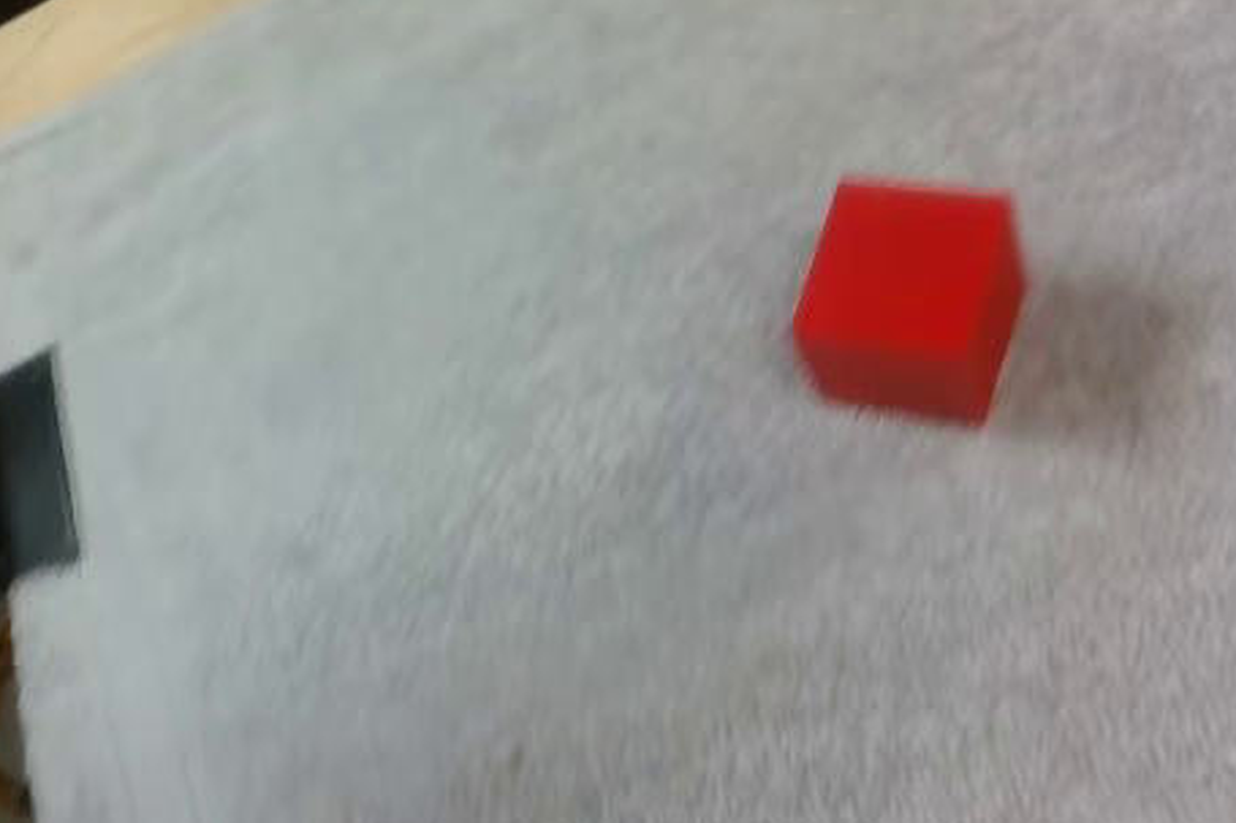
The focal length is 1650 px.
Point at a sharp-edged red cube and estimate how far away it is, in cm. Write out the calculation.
Position in the image: (914, 289)
Endpoints: (891, 407), (929, 188)
Apparent size = sqrt((929 - 891)^2 + (407 - 188)^2) = 222 px
True size: about 5.1 cm
Depth = focal length * true size / apparent size = 1650 * 5.1 / 222 = 37.9 cm
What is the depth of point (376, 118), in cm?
49.0
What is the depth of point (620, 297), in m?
0.435
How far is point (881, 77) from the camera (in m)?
0.426
